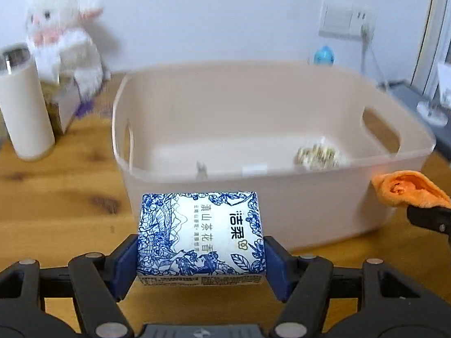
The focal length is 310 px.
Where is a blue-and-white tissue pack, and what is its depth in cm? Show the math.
Pixel: (200, 235)
Endpoints: (139, 240), (263, 237)
Apparent size = √((263 - 139)² + (240 - 237)²) = 124 px
Actual size ≈ 5.9 cm
Distance from the camera = focal length × actual size / apparent size = 310 × 5.9 / 124 = 14.8 cm
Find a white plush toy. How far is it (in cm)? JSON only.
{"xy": [63, 37], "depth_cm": 45.0}
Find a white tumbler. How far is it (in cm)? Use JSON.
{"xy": [22, 102], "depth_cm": 33.6}
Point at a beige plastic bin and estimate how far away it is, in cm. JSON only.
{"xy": [283, 204], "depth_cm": 21.3}
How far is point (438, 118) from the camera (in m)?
0.593
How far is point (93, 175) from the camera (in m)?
0.365
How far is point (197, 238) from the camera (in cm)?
14.2
